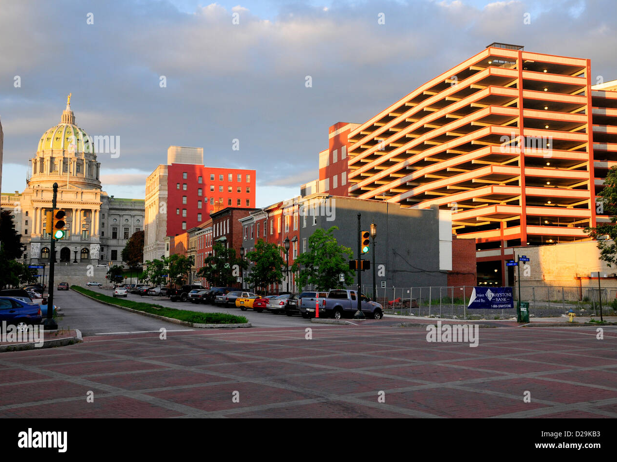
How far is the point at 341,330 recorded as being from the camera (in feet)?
83.5

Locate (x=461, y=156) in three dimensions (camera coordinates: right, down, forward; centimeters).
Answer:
(2081, -1014, 7666)

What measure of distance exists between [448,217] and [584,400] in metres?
56.7

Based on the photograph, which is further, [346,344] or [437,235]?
[437,235]

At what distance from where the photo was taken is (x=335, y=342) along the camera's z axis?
19545 mm

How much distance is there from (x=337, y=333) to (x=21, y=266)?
227ft

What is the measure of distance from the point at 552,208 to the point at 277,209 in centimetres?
3610

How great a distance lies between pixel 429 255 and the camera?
206 ft

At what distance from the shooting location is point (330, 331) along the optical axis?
24655 millimetres

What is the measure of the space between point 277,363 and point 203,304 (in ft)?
157

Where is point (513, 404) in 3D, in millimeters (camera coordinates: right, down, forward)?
(3312, 2811, 9136)

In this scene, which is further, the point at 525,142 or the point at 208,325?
the point at 525,142

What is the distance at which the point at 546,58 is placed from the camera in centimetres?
7546

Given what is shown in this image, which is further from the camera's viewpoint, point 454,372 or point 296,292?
point 296,292

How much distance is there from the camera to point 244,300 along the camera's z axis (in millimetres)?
48038

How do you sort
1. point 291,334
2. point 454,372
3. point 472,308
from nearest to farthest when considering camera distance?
point 454,372 → point 291,334 → point 472,308

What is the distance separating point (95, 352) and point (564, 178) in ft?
233

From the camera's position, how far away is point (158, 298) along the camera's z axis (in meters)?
76.6

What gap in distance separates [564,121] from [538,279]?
24.7 metres

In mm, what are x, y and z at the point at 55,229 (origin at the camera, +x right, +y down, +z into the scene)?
(-9529, -54, 21309)

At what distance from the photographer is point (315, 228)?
56.7 m

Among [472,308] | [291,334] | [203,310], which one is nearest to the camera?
[291,334]
